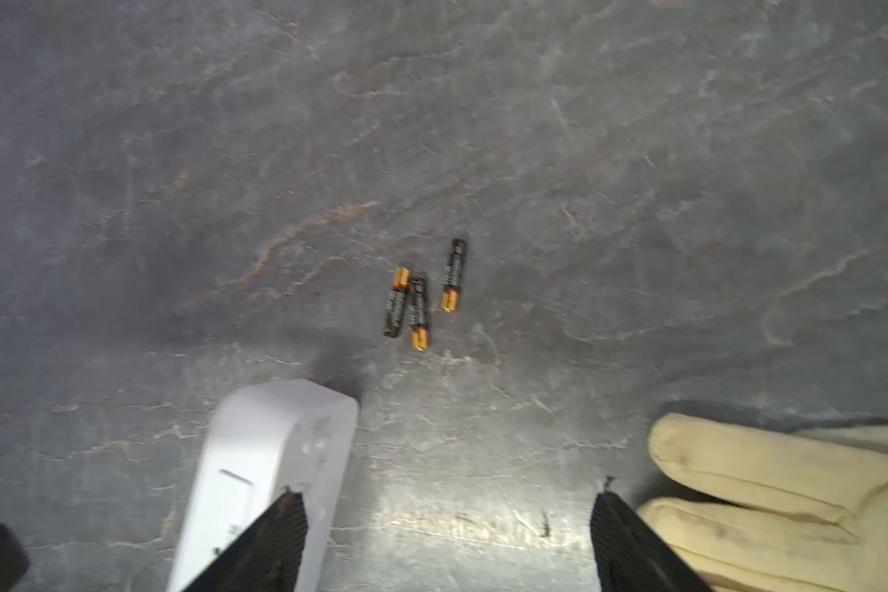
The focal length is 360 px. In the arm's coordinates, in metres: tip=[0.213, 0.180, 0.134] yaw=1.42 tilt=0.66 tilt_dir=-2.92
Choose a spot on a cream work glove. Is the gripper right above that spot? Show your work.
Cream work glove: pixel (832, 559)
Spot straight below the gripper: (504, 433)
Offset right in the image ≈ 0.148 m
Offset up in the image ≈ -0.042 m
Image right, in the arm's axes = (cos(yaw), sin(yaw)) = (cos(1.42), sin(1.42)) = (0.150, 0.989)
Image up, in the arm's axes = (-sin(yaw), cos(yaw)) = (-0.989, 0.150)
Move = offset right × image right + offset up × image up = 0.148 × (0.150, 0.989) + (-0.042) × (-0.989, 0.150) = (0.064, 0.140) m
Target = tip + move = (0.213, 0.180) + (0.064, 0.140) = (0.277, 0.320) m
Length of the move = √(0.064² + 0.140²) = 0.154 m
Lined up (within 0.02 m)? 0.154 ≥ 0.02, so no
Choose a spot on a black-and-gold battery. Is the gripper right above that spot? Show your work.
Black-and-gold battery: pixel (418, 285)
Spot straight below the gripper: (504, 433)
Offset right in the image ≈ -0.054 m
Offset up in the image ≈ 0.086 m
Image right, in the arm's axes = (cos(yaw), sin(yaw)) = (cos(1.42), sin(1.42)) = (0.150, 0.989)
Image up, in the arm's axes = (-sin(yaw), cos(yaw)) = (-0.989, 0.150)
Move = offset right × image right + offset up × image up = -0.054 × (0.150, 0.989) + 0.086 × (-0.989, 0.150) = (-0.093, -0.041) m
Target = tip + move = (0.213, 0.180) + (-0.093, -0.041) = (0.120, 0.139) m
Length of the move = √((-0.093)² + (-0.041)²) = 0.102 m
Lined up (within 0.02 m)? 0.102 ≥ 0.02, so no
